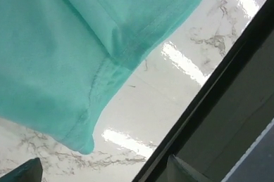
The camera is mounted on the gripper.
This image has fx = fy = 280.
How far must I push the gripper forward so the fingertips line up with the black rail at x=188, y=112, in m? 0.127 m.
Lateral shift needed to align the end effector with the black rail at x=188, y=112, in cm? Right: 9.3 cm.
